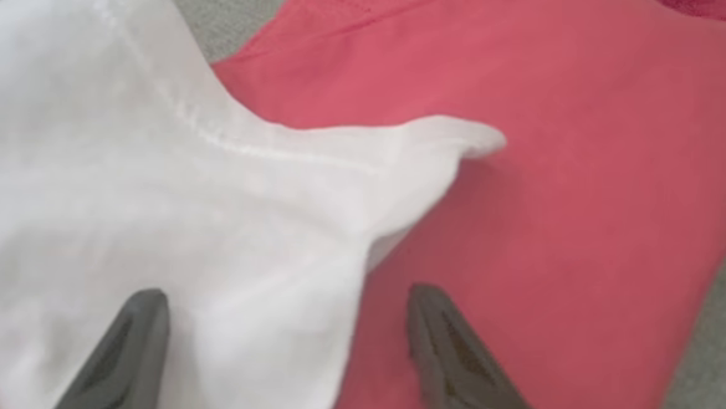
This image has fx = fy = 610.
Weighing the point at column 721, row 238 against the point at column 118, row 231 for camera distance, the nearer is the point at column 118, row 231.
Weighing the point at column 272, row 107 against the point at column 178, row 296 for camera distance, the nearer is the point at column 178, row 296.
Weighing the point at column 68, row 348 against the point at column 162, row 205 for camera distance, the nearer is the point at column 68, row 348.
